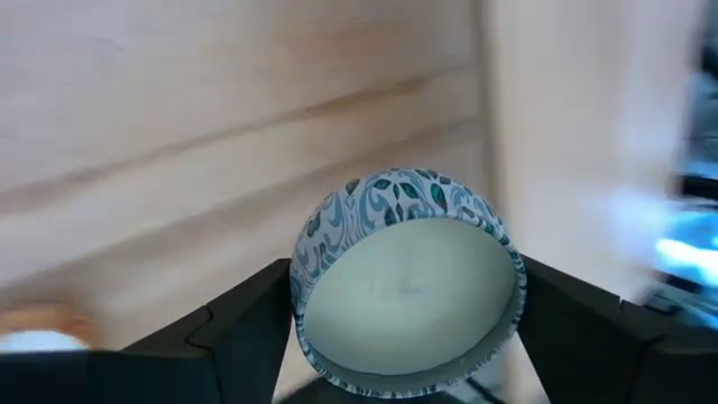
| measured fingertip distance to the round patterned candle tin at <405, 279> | 1.8 centimetres |
